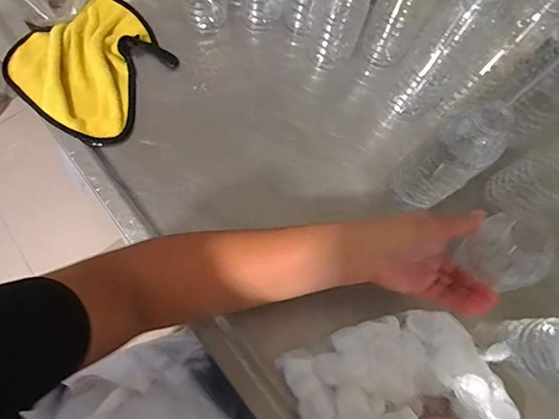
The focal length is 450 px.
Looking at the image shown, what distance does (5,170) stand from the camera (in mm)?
1535

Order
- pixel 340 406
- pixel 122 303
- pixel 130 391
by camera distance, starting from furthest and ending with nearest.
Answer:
1. pixel 340 406
2. pixel 122 303
3. pixel 130 391

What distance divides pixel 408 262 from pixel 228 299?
15.8cm

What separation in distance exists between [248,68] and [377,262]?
0.348m

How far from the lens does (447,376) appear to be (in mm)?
490

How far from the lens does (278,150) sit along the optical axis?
0.586 meters

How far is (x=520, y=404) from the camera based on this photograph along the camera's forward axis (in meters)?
0.532

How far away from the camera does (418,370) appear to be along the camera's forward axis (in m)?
0.491

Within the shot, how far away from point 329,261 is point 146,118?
33.9cm

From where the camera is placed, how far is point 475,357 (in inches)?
19.52

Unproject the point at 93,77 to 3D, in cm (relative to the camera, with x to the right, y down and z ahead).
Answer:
(-25.4, -18.0, 57.7)

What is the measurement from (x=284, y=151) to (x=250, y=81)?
0.369ft

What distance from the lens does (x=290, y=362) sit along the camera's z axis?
49.1cm

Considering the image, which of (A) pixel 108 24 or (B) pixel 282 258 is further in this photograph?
(A) pixel 108 24

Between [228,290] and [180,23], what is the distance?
16.59 inches

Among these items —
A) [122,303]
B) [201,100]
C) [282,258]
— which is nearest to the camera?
[122,303]

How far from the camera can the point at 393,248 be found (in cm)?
39.6

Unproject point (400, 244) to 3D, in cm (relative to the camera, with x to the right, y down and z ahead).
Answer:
(10.1, 2.9, 39.6)

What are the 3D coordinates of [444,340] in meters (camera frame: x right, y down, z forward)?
(0.168, 0.136, 0.497)

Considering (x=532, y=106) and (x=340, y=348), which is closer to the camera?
(x=340, y=348)

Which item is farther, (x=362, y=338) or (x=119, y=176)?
(x=119, y=176)

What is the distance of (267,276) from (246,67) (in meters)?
0.348

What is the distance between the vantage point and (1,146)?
4.924 feet
